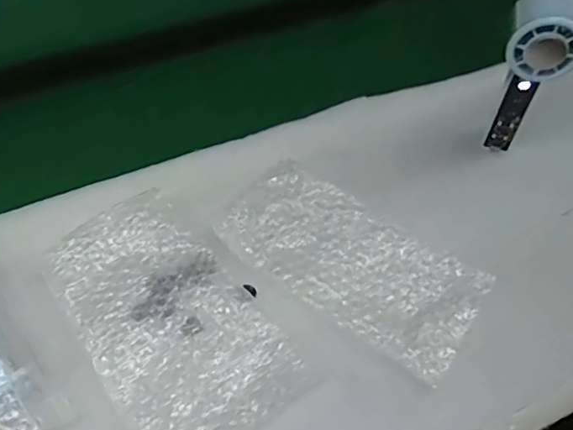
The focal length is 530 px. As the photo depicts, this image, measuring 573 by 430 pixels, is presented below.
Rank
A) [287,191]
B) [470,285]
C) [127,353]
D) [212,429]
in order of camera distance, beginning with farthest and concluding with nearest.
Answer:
[287,191], [470,285], [127,353], [212,429]

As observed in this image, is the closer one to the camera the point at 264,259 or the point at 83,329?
the point at 83,329

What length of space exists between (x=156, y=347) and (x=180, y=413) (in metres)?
0.053

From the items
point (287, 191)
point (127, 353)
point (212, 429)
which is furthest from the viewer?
point (287, 191)

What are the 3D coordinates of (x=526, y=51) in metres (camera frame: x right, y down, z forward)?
(0.195, -0.133, 0.435)

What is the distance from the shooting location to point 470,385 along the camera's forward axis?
386mm

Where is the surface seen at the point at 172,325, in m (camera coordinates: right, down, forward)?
(-0.084, 0.081, 0.390)

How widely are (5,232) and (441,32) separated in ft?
3.263

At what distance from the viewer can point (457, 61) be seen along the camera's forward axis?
1.156 meters

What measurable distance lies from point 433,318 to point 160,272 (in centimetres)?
21.4

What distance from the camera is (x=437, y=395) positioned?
14.77 inches

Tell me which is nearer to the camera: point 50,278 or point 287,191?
point 50,278

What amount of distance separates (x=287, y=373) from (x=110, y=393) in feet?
0.404

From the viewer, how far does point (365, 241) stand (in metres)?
0.453

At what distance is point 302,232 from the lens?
0.454m

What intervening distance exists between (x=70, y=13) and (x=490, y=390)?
2.145ft

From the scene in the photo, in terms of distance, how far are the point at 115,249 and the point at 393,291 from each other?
224mm

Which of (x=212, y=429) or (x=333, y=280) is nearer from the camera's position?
(x=212, y=429)

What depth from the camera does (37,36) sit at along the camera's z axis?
0.695m

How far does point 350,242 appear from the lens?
1.485 feet

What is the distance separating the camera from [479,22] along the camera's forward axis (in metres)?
1.063

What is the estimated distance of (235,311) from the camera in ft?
1.275

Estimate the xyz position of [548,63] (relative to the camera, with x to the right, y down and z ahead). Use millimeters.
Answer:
(213, -124, 436)
